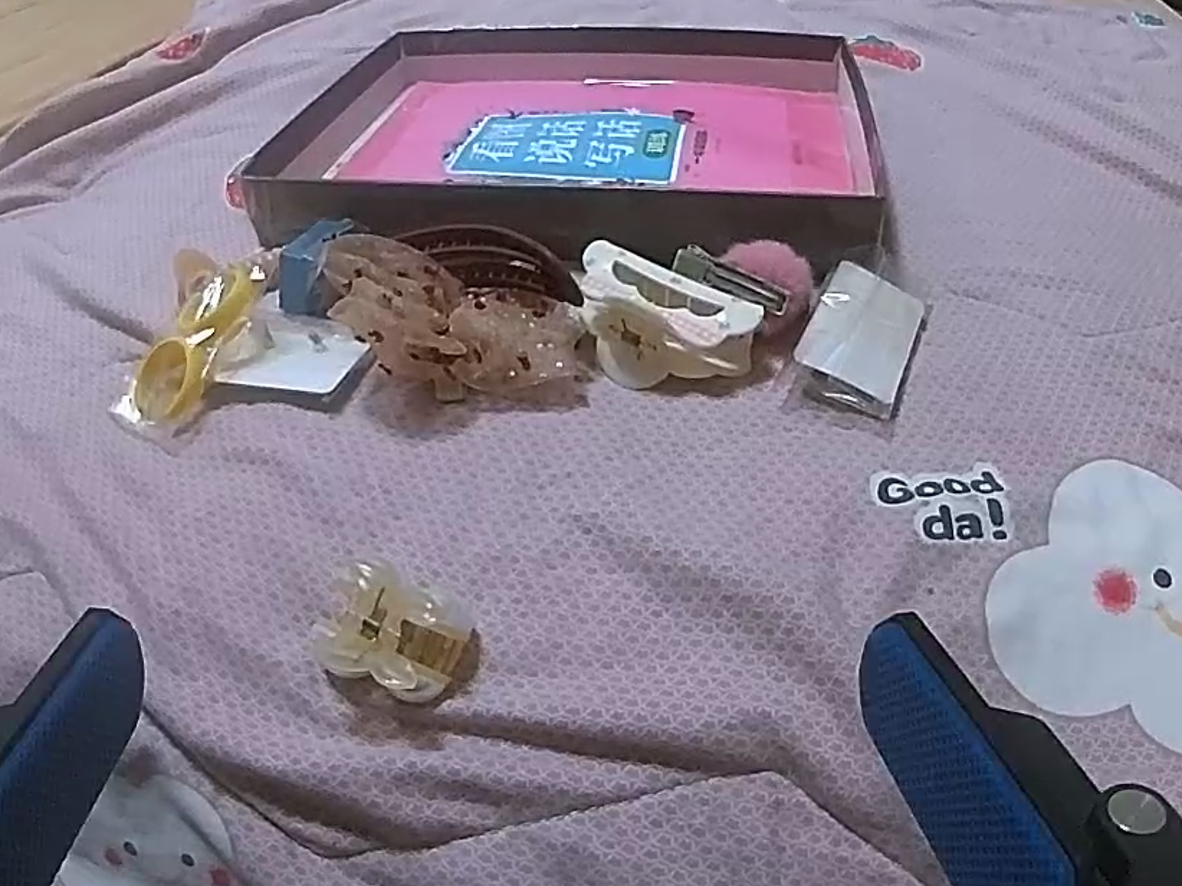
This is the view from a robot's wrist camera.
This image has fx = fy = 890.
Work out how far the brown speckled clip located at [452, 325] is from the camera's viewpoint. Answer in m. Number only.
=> 0.325
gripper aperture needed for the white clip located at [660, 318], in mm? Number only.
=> 46
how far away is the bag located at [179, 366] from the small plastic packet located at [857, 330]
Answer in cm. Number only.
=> 26.7
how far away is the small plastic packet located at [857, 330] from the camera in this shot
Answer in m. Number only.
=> 0.314
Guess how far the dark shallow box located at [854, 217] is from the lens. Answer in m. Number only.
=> 0.344
